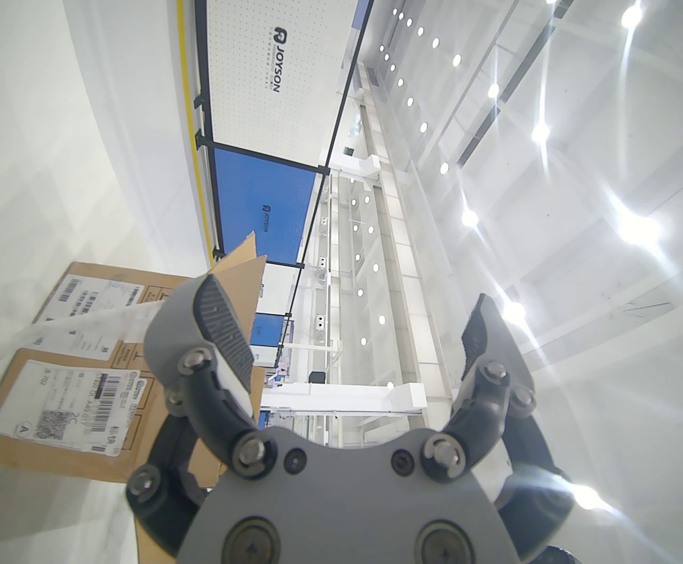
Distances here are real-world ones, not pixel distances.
Operator: What distance is there between pixel column 443, row 135 and pixel column 379, row 79?
Robot: Roughly 474 centimeters.
Operator: Find the distance between pixel column 443, row 135 and the camera.
Robot: Roughly 592 centimeters.
Operator: Give me the direct distance from pixel column 525, row 268 to pixel column 140, row 99.
Robot: Roughly 511 centimeters.
Operator: Identify the one closer to the camera: pixel column 525, row 268 or pixel column 140, row 99.
Robot: Pixel column 140, row 99.
Operator: At what distance from the camera does pixel column 604, row 134 appear?
Robot: Roughly 313 centimeters.
Operator: What distance is pixel column 514, row 211 from the camera at?
Robot: Roughly 442 centimeters.
Operator: In this picture, how far from the camera is pixel column 379, row 79?
Robot: Roughly 872 centimeters.
